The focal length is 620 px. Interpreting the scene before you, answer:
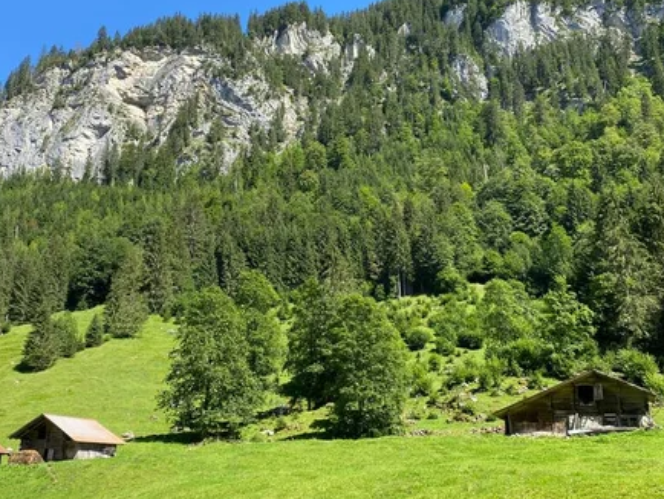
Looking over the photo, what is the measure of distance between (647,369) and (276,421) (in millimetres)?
37543

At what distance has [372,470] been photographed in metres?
34.1

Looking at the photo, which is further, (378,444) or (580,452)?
(378,444)

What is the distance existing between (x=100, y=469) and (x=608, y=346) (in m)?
59.8

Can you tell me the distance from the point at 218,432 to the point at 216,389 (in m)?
3.79

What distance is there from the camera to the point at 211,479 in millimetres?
36679

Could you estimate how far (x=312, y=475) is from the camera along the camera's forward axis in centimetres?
3546

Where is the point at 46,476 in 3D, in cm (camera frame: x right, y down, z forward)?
(-2013, 1606, 4220)

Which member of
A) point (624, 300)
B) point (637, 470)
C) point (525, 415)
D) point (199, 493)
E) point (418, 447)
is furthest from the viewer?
point (624, 300)

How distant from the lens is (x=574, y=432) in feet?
164

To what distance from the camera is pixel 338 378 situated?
183 ft

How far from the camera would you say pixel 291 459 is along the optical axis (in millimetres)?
40588

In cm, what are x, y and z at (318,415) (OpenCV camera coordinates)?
(-140, 1668, 6210)

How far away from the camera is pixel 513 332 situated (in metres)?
81.3

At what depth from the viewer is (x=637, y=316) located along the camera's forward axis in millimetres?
75967

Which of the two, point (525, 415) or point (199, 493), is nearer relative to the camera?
point (199, 493)

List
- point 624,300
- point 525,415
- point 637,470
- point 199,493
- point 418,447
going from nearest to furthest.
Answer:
point 637,470 → point 199,493 → point 418,447 → point 525,415 → point 624,300

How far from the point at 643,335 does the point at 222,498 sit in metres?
60.4

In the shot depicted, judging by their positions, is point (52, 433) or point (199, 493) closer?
point (199, 493)

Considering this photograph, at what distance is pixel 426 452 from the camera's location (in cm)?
3967

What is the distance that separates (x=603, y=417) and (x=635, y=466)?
23.4 m

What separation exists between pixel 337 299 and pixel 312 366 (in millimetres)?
9938

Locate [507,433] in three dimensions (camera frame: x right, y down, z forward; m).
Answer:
(13.66, 14.52, 49.92)
